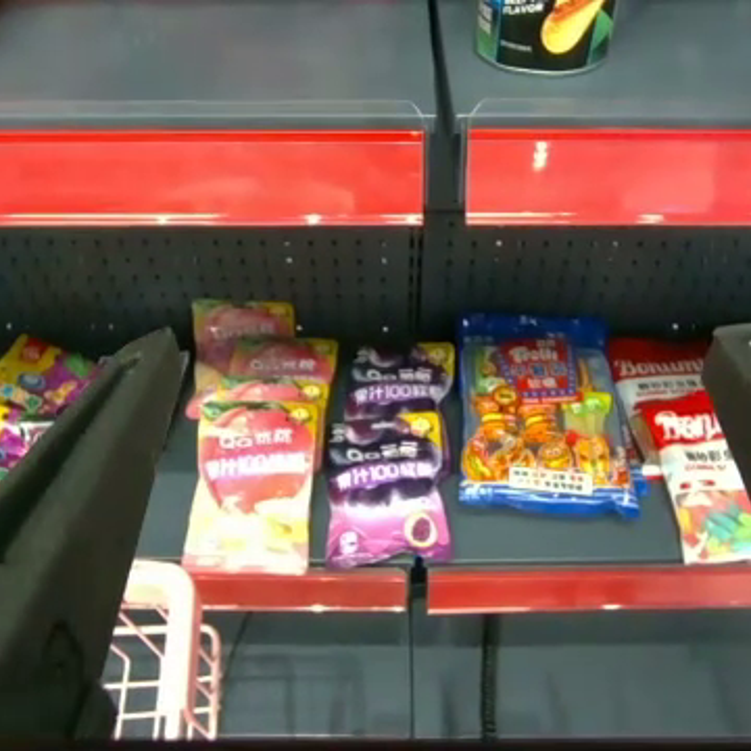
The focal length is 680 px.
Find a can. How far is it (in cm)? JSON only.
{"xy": [537, 34], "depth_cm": 30.8}
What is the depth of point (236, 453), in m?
0.63
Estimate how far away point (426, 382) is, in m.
0.70
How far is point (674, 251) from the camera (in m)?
0.70
